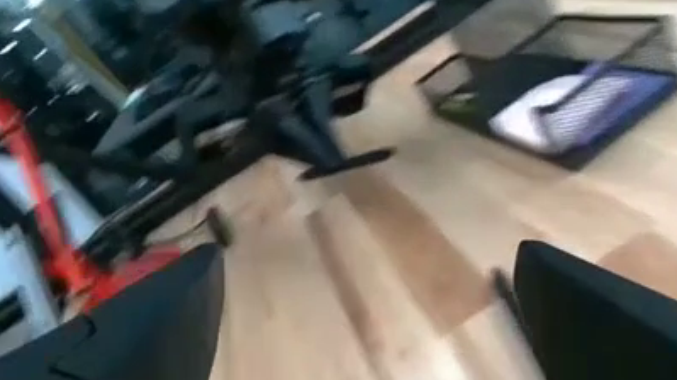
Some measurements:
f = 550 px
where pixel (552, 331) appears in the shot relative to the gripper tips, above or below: Below
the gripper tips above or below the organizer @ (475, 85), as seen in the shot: Below
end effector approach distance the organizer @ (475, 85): 38 cm
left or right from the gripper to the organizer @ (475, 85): Right
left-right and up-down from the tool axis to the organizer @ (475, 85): 11 cm right, 4 cm down
